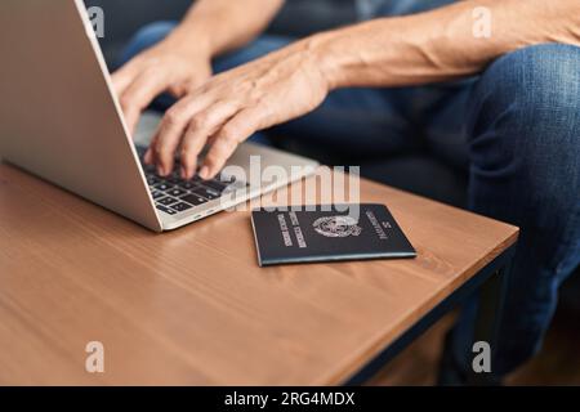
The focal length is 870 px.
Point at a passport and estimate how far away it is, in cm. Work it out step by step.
Location: (328, 234)
Endpoints: (254, 234), (404, 234)
Size in pixels = 404 − 254 = 150 px
True size ≈ 11.7 cm
Distance = focal length × true size / size in pixels = 870 × 11.7 / 150 = 67.9 cm
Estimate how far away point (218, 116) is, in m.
0.753
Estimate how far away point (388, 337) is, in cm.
59.0
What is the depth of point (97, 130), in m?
0.668
